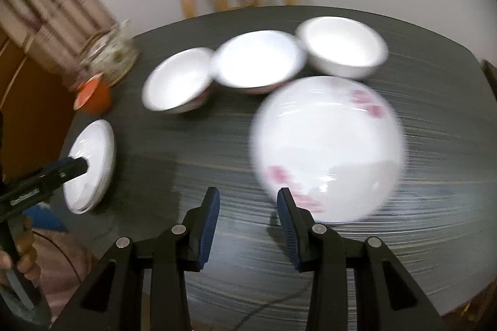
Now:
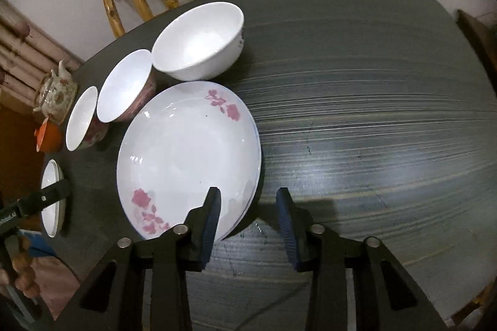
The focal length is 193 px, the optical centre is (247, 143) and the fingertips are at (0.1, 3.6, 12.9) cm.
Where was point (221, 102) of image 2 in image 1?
[365, 102]
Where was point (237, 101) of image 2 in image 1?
[380, 104]
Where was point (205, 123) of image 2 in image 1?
[346, 116]
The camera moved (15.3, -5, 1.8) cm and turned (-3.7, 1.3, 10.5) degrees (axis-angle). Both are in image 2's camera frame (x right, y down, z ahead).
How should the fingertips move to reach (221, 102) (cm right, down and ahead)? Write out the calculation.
Match in image 1: (365, 102)
Lens distortion: too large to triangulate
Depth ≈ 18.4 cm
Right of the camera = (x - centre x) * depth / focal length = (221 - 247) * 18.4 / 193 = -2.5 cm
Down from the camera = (y - centre y) * depth / focal length = (102 - 143) * 18.4 / 193 = -3.9 cm
Offset = (right, down, depth) - fingertips = (-2.5, -3.9, 18.4) - (0.1, 3.6, 12.9) = (-2.6, -7.5, 5.5) cm
Between the fingers? no
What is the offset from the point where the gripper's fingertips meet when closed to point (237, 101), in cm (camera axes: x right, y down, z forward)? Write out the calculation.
Match in image 1: (380, 104)
Lens distortion: too large to triangulate
Depth ≈ 16.8 cm
Right of the camera = (x - centre x) * depth / focal length = (237 - 247) * 16.8 / 193 = -0.9 cm
Down from the camera = (y - centre y) * depth / focal length = (101 - 143) * 16.8 / 193 = -3.7 cm
Offset = (right, down, depth) - fingertips = (-0.9, -3.7, 16.8) - (0.1, 3.6, 12.9) = (-1.0, -7.3, 3.9) cm
Between the fingers? no
